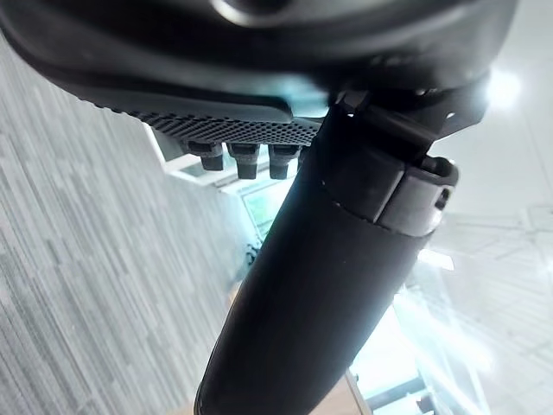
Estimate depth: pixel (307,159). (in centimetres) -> 6.0 centimetres.
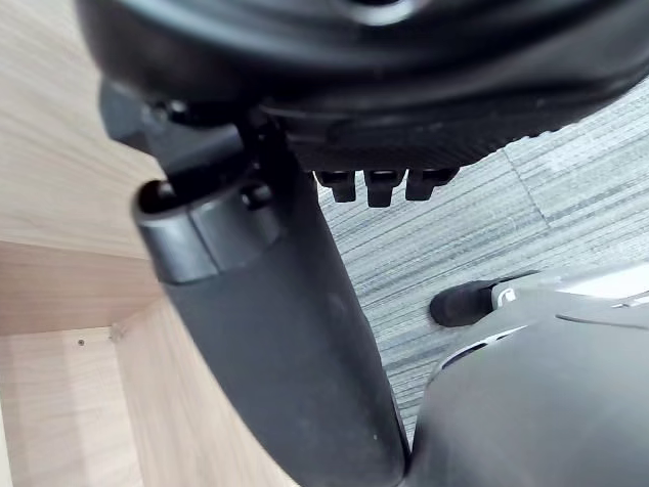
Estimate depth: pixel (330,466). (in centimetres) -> 7.0 centimetres.
